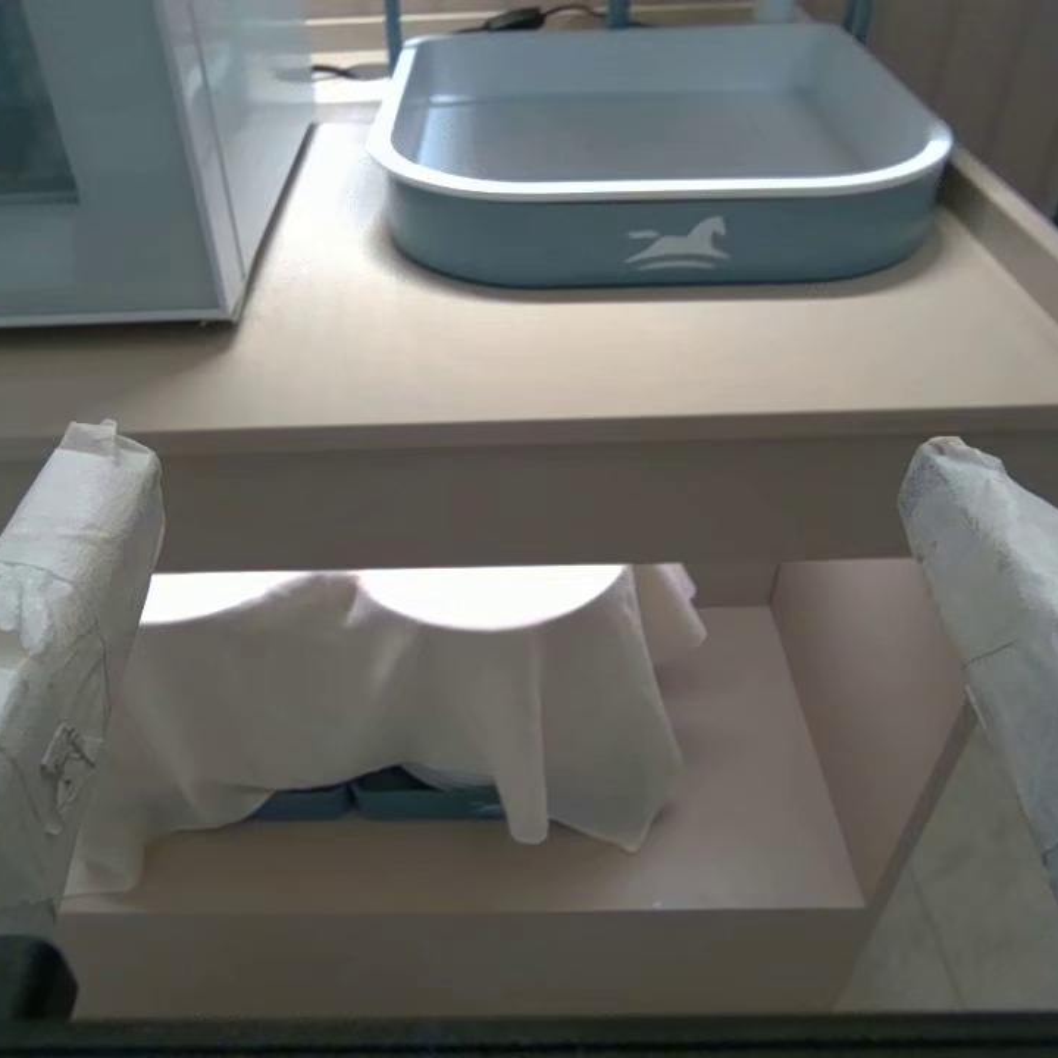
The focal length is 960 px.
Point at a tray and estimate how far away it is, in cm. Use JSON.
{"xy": [670, 156], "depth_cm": 68.6}
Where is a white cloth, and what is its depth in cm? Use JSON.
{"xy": [469, 673], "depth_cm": 70.6}
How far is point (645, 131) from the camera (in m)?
0.72
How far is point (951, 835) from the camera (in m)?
1.22
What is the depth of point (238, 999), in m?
0.89
